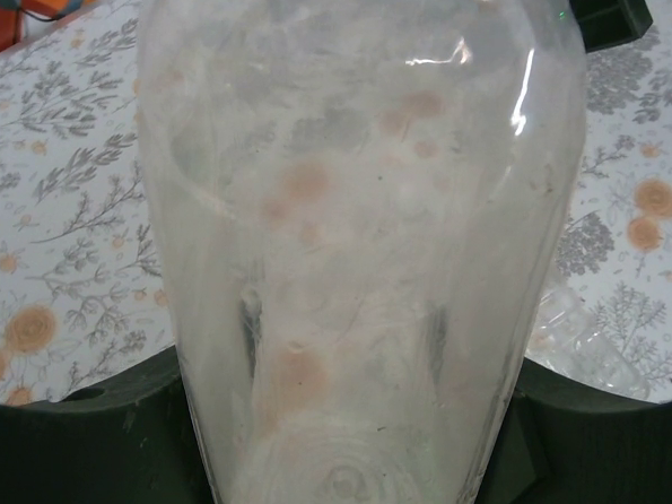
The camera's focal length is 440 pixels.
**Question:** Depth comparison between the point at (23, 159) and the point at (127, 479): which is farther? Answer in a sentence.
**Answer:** Of the point at (23, 159) and the point at (127, 479), the one with the larger depth is the point at (23, 159).

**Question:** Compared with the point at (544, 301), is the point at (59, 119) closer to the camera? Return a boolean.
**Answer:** false

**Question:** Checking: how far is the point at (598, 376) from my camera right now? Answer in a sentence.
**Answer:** From the lens, the point at (598, 376) is about 349 millimeters away.

